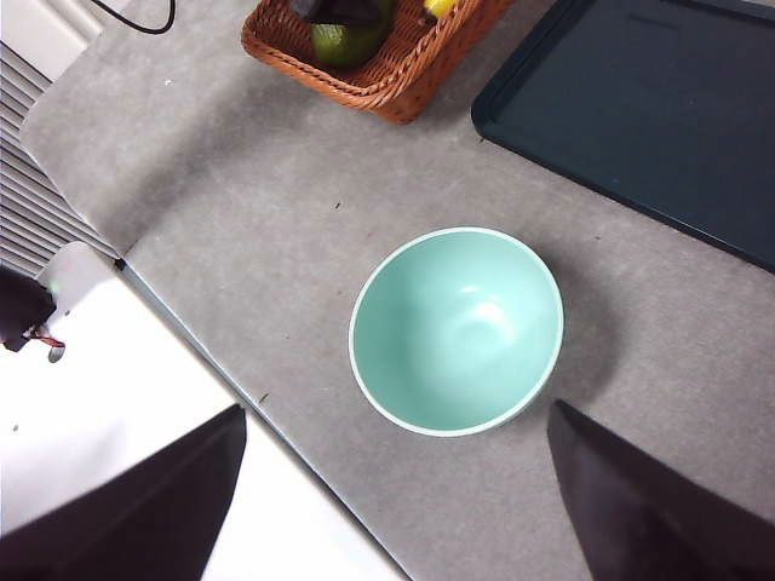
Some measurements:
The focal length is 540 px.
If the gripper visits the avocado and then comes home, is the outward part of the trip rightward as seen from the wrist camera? no
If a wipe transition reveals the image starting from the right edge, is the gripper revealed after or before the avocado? before
